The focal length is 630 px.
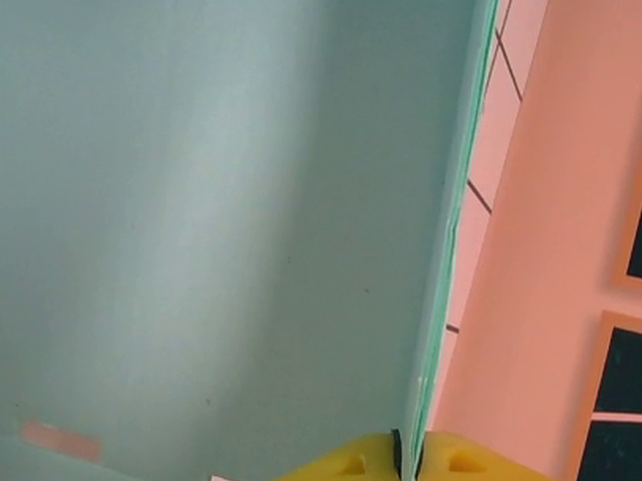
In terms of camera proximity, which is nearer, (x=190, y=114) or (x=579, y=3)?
(x=190, y=114)

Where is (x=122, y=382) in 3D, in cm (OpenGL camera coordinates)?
(-4.9, -3.5, -16.3)

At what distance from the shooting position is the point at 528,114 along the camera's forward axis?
0.524m

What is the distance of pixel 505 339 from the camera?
0.507 m

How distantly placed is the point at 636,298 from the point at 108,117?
445 mm

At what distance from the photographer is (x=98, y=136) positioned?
6.07 inches

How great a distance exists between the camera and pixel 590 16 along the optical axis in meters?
0.539

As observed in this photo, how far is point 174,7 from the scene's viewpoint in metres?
0.147

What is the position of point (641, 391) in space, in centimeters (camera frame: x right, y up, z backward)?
(24.7, -11.7, -45.6)

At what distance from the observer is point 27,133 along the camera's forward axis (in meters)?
0.155

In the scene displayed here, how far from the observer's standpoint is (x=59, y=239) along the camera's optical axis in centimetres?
15.9

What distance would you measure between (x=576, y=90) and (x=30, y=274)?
49.2 centimetres

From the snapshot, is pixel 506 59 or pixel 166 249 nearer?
pixel 166 249

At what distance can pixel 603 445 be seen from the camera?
0.459m

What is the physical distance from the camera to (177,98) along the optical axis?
0.497 ft

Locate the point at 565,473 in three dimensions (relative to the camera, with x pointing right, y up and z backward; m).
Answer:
(0.190, -0.182, -0.466)

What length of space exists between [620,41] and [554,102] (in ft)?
0.259

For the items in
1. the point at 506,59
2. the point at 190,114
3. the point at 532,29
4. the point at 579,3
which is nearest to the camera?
the point at 190,114

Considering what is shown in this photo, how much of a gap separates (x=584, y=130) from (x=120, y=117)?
46.2cm

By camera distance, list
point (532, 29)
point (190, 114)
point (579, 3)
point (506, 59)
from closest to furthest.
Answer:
point (190, 114)
point (506, 59)
point (532, 29)
point (579, 3)

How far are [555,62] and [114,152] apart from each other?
18.88 inches

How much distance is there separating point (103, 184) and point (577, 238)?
1.429 feet

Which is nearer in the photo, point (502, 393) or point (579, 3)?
point (502, 393)
